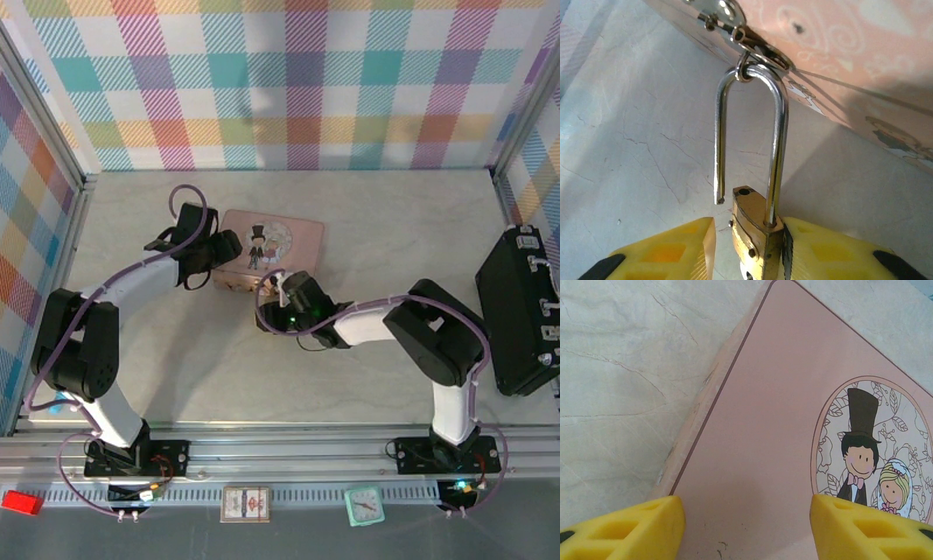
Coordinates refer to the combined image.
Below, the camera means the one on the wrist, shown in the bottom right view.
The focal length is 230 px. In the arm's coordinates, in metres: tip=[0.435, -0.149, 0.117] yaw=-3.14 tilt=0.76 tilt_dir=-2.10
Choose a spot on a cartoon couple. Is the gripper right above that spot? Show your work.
Cartoon couple: pixel (872, 467)
Going straight down, the gripper lands at: (733, 502)
Offset right in the picture ≈ 0.093 m
Offset up in the picture ≈ 0.015 m
Picture right, in the arm's axes = (cos(yaw), sin(yaw)) = (cos(-3.14), sin(-3.14)) = (-1.000, -0.002)
Picture up, in the arm's axes = (-sin(yaw), cos(yaw)) = (0.002, -1.000)
Move = offset right × picture right + offset up × picture up = 0.093 × (-1.000, -0.002) + 0.015 × (0.002, -1.000) = (-0.093, -0.015) m
Goal = tip + move = (0.435, -0.149) + (-0.093, -0.015) = (0.342, -0.164) m
Distance to move = √((-0.093)² + (-0.015)²) = 0.094 m
Lined up (within 0.02 m)? 0.094 ≥ 0.02, so no
